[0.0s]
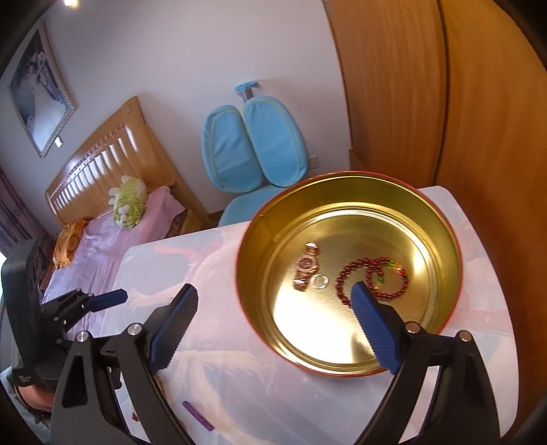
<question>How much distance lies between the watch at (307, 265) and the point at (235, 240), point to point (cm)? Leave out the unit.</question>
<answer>15.0</answer>
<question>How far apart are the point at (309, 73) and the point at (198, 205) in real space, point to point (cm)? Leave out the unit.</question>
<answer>109.0</answer>
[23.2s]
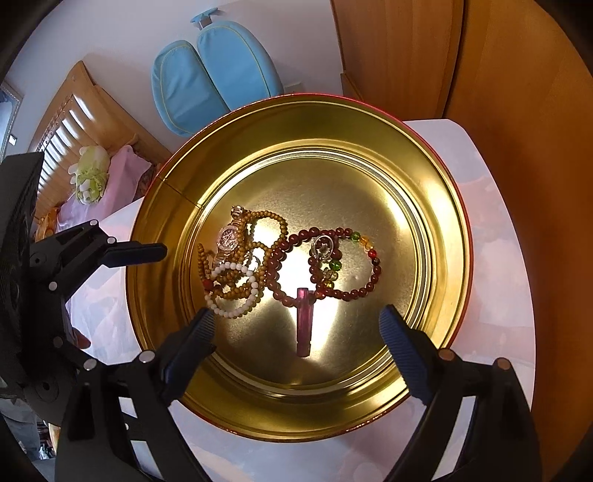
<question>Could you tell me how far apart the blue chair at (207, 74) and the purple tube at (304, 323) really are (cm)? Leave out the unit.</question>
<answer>77.3</answer>
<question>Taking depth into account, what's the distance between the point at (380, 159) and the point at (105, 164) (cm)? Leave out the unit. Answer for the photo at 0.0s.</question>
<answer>160.1</answer>
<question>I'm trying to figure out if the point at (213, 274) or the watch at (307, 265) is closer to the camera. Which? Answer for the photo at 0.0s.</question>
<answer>watch at (307, 265)</answer>
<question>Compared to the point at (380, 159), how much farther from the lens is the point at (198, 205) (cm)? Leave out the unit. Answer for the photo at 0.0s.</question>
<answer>65.6</answer>
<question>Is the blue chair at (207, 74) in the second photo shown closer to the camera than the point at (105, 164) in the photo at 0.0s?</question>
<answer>yep</answer>
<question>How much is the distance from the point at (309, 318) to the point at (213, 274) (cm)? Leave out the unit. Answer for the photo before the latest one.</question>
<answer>18.1</answer>
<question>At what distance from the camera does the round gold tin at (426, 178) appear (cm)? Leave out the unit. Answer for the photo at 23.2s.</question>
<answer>15.2</answer>
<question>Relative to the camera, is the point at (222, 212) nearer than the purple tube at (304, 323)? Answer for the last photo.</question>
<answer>nope</answer>
